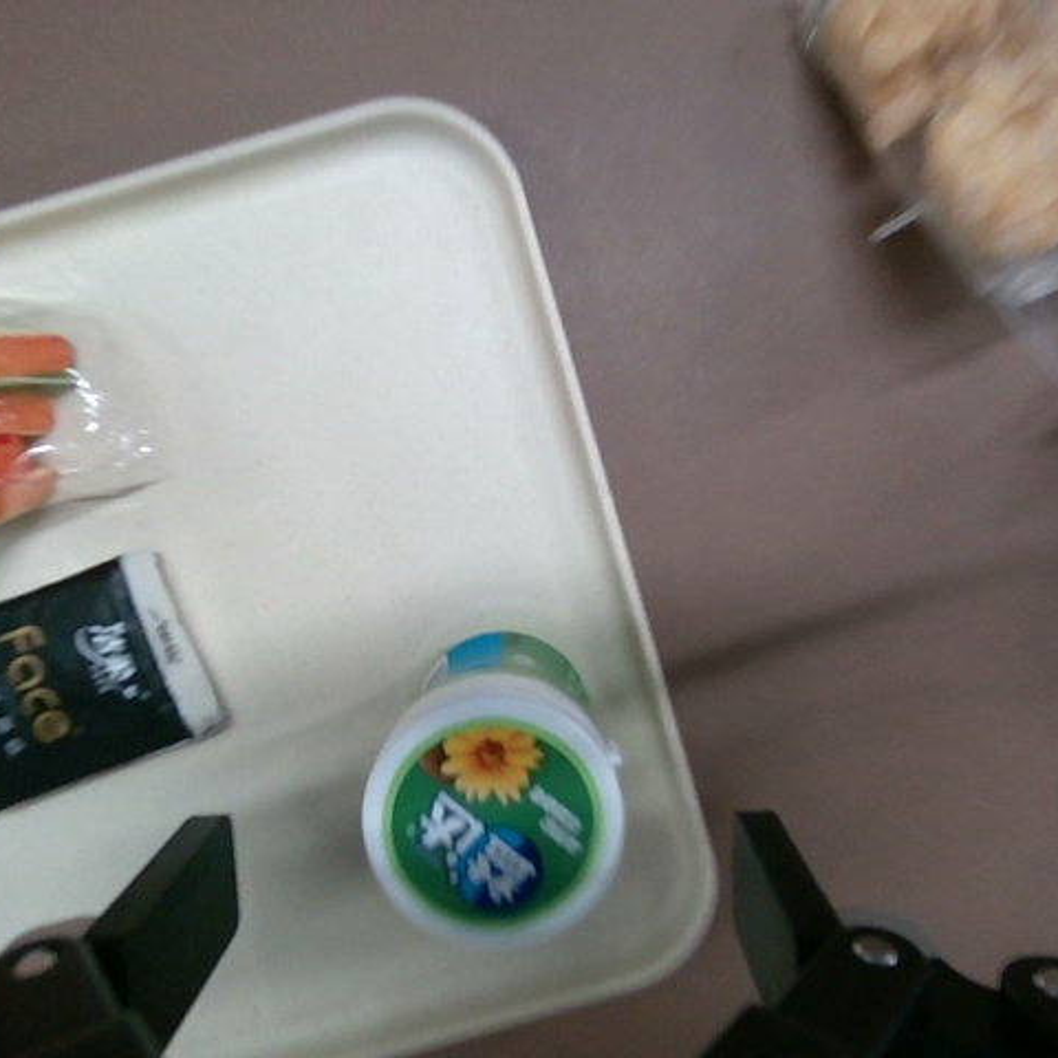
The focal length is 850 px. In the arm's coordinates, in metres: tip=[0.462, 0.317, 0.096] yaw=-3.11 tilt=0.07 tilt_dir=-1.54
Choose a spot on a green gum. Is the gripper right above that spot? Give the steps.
Green gum: pixel (492, 812)
Going straight down, the gripper lands at: (498, 785)
Gap right in the picture ≈ -0.001 m
Gap up in the picture ≈ -0.006 m
Picture right, in the arm's axes = (cos(yaw), sin(yaw)) = (cos(-3.11), sin(-3.11)) = (-1.000, -0.032)
Picture up, in the arm's axes = (-sin(yaw), cos(yaw)) = (0.032, -1.000)
Move = gap right · picture right + gap up · picture up = -0.001 · (-1.000, -0.032) + (-0.006) · (0.032, -1.000) = (0.001, 0.006) m
Goal = tip + move = (0.462, 0.317) + (0.001, 0.006) = (0.463, 0.323) m
Length of the move = √(0.001² + 0.006²) = 0.006 m
Lined up (within 0.02 m)? 0.006 < 0.02, so yes
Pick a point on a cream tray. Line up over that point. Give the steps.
Cream tray: pixel (338, 397)
Going straight down, the gripper lands at: (498, 785)
Gap right in the picture ≈ -0.049 m
Gap up in the picture ≈ 0.088 m
Picture right, in the arm's axes = (cos(yaw), sin(yaw)) = (cos(-3.11), sin(-3.11)) = (-1.000, -0.032)
Picture up, in the arm's axes = (-sin(yaw), cos(yaw)) = (0.032, -1.000)
Move = gap right · picture right + gap up · picture up = -0.049 · (-1.000, -0.032) + 0.088 · (0.032, -1.000) = (0.052, -0.086) m
Goal = tip + move = (0.462, 0.317) + (0.052, -0.086) = (0.514, 0.231) m
Length of the move = √(0.052² + (-0.086)²) = 0.100 m
Lined up to begin with (within 0.02 m)? 0.100 ≥ 0.02, so no
